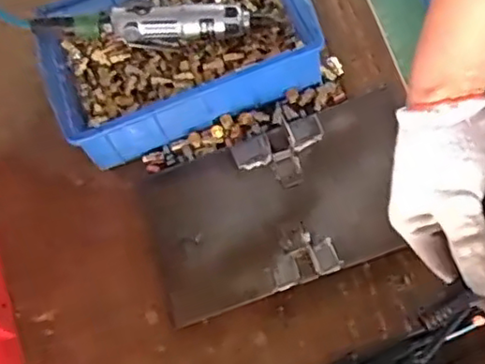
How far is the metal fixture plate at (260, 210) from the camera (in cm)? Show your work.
Endpoints: (154, 251), (390, 166)
Physical size: about 26.5 cm
Size in the image = sqrt((390 - 154)^2 + (251 - 166)^2) = 251 px
Focal length: about 640 px
Depth = focal length * physical size / size in the image = 640 * 26.5 / 251 = 67.6 cm
